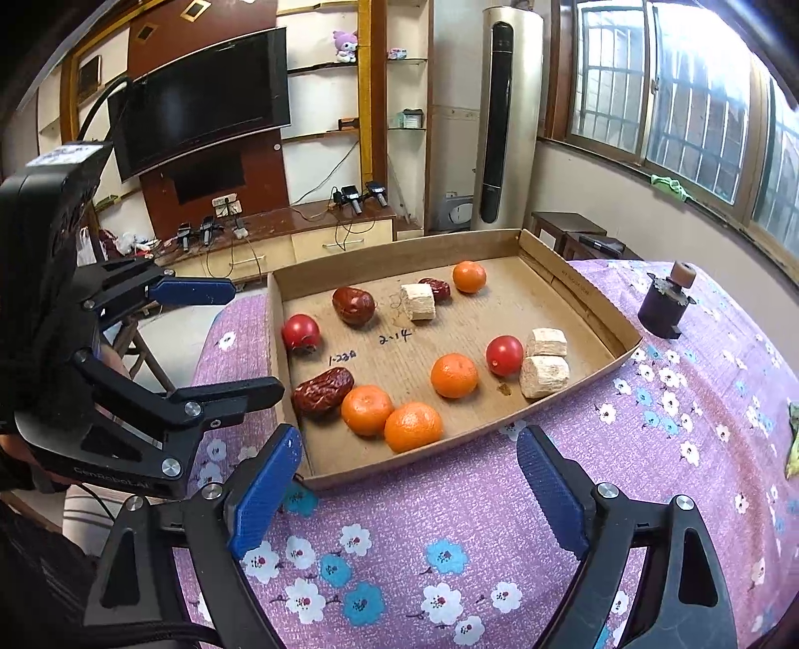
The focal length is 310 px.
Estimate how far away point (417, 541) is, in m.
0.151
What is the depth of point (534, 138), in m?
1.441
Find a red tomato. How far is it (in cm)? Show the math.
Position in the image: (503, 352)
Edges: (504, 335), (504, 376)
Size in the image = 376 - 335 = 41 px
Physical size ≈ 3.0 cm
Distance from the camera = focal length * physical size / size in the image = 310 * 3.0 / 41 = 22.7 cm
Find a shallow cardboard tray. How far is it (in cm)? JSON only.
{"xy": [531, 289], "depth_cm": 31.7}
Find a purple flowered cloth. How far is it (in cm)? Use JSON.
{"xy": [442, 550], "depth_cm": 14.6}
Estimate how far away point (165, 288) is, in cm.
13.8
